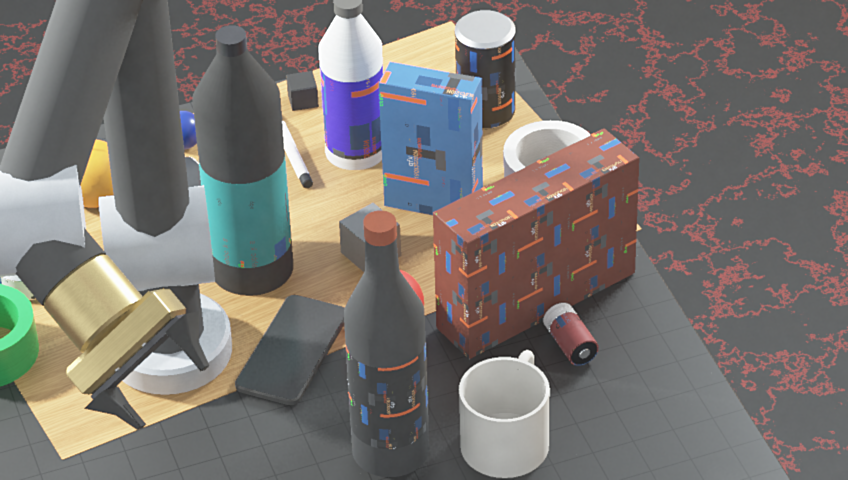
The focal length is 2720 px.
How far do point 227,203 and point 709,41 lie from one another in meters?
1.81

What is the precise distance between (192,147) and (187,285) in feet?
1.20

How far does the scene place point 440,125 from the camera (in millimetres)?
2839

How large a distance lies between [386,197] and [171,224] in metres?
0.37

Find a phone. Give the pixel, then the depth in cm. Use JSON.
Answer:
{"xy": [291, 350], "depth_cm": 277.1}

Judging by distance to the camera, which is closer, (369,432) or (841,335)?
(369,432)

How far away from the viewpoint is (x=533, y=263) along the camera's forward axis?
274.0 centimetres

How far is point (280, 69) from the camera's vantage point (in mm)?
4390

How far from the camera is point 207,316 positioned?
9.096 ft

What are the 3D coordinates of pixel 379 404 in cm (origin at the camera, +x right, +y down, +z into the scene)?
(-4.2, 15.6, 258.3)

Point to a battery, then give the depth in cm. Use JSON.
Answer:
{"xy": [571, 334], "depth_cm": 274.6}

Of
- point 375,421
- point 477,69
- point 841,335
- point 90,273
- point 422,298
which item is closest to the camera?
point 90,273

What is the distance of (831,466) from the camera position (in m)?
3.72

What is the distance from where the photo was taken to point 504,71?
9.785 feet

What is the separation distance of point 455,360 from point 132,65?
0.48 m

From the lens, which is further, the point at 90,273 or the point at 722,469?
the point at 722,469

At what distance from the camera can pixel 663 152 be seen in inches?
165.95

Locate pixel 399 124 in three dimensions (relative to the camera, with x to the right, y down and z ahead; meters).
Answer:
(-0.026, -0.121, 2.856)

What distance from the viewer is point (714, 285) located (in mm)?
3991
